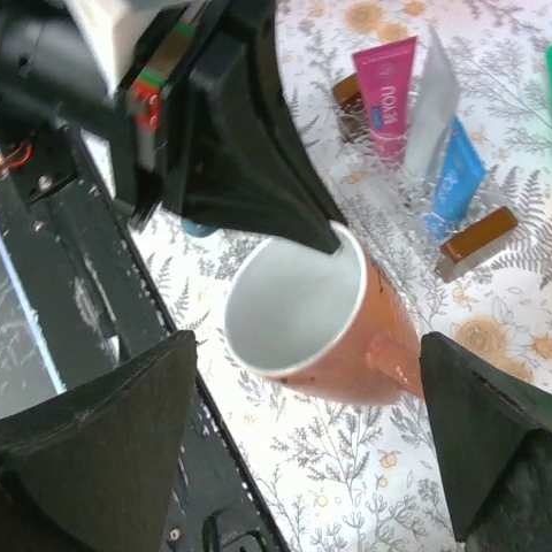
[request] whats the distance to the mug near (311, 330) from the gripper fingers
Report lengths in meters. Roughly is fine.
[reply] 0.12 m
